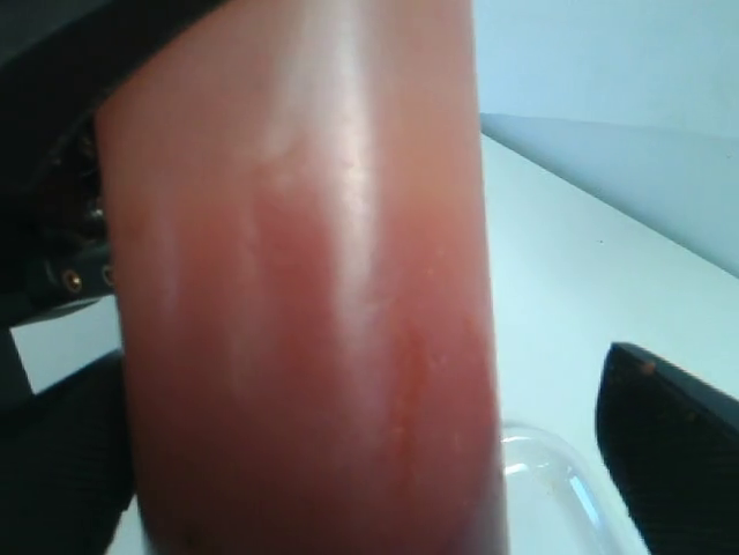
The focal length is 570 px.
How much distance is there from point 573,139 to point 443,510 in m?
0.363

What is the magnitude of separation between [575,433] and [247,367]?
0.069 meters

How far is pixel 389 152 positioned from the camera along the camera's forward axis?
7.7 cm

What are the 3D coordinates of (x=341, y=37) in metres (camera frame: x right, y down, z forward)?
(-0.004, -0.028, 0.075)

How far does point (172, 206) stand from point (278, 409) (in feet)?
0.098

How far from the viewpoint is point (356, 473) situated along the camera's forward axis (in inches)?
2.96

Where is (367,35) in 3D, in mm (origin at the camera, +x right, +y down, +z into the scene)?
(0, -29, 76)

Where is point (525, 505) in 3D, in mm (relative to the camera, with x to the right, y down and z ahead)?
(72, 117, 266)

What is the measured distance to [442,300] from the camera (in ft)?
0.268

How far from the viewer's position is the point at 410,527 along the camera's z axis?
7.8cm

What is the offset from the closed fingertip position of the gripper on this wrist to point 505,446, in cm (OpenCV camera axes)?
(6.5, 6.2, 16.3)

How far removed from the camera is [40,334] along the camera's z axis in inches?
13.49

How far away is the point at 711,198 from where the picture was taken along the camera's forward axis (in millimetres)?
341

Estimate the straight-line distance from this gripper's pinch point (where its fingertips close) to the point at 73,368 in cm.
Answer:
26.7

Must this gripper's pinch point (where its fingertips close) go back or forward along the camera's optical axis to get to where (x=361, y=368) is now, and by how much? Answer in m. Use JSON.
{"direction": "back", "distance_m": 0.045}

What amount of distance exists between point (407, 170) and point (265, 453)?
4.2 centimetres

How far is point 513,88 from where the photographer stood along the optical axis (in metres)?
0.414

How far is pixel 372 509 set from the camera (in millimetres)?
76

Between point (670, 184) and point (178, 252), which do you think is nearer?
point (178, 252)

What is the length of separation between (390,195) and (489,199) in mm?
347

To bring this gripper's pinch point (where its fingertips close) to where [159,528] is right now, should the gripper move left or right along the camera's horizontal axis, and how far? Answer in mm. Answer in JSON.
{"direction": "left", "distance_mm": 32}

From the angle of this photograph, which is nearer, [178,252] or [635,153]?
[178,252]

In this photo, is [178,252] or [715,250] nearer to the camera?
[178,252]

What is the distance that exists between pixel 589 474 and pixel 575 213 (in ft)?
1.046

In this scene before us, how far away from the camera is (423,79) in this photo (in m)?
0.081
